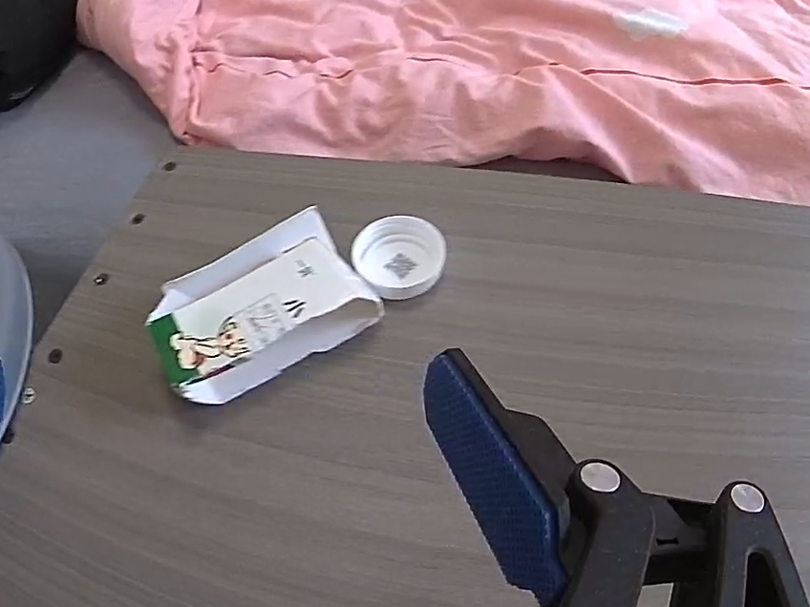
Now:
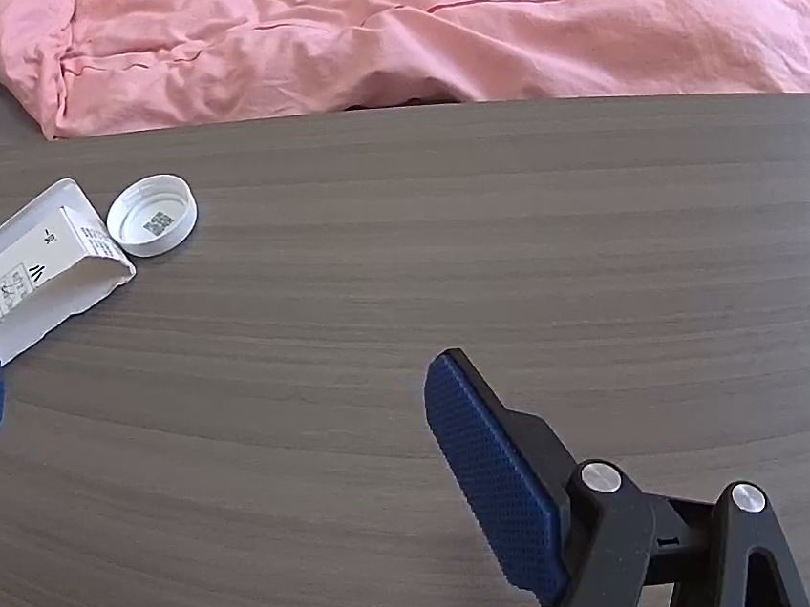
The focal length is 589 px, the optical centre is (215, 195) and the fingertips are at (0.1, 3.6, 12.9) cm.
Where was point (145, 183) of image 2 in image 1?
[385, 223]
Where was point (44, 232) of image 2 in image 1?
[296, 263]
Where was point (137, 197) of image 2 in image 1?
[376, 234]
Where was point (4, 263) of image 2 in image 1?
[247, 291]
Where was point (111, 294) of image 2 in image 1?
[356, 335]
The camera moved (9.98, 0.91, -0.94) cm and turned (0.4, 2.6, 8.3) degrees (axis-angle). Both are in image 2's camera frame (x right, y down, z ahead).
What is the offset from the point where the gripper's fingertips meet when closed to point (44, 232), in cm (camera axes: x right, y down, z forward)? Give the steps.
Same point in image 1: (296, 263)
Lens distortion: small
With the camera's turn undone = (296, 263) rotated by (-0.4, -2.6, -8.3) degrees = (278, 256)
Parallax in x = 278 - 44 = 234 px
Pixels from centre = 278 - 215 = 63 px
Depth = (focal length * move right - pixels from centre * move ahead) / parallax = (589 * 9.98 - 63 * (-0.94)) / 234 = (5878.22 - (-59.22)) / 234 = 5937.44 / 234 = 25.4 cm
Right of the camera ≈ -7.6 cm
Down from the camera ≈ 1.6 cm
From the fingertips = (right, down, depth) - fingertips = (-7.6, 1.6, 25.4) - (0.1, 3.6, 12.9) = (-7.7, -2.0, 12.5) cm
If I closed now, would that point be between the fingertips? no
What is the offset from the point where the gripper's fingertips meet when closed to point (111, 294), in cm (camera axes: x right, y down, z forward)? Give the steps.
Same point in image 1: (356, 335)
Lens distortion: small
With the camera's turn undone = (356, 335) rotated by (-0.4, -2.6, -8.3) degrees = (347, 318)
Parallax in x = 347 - 111 = 236 px
Pixels from centre = 347 - 215 = 132 px
Depth = (focal length * move right - pixels from centre * move ahead) / parallax = (589 * 9.98 - 132 * (-0.94)) / 236 = (5878.22 - (-124.08)) / 236 = 6002.3 / 236 = 25.4 cm
Right of the camera = (x - centre x) * depth / focal length = (111 - 215) * 25.4 / 589 = -4.5 cm
Down from the camera = (y - centre y) * depth / focal length = (294 - 195) * 25.4 / 589 = 4.3 cm
From the fingertips = (right, down, depth) - fingertips = (-4.5, 4.3, 25.4) - (0.1, 3.6, 12.9) = (-4.6, 0.7, 12.5) cm
If I closed now, would that point be between the fingertips? no
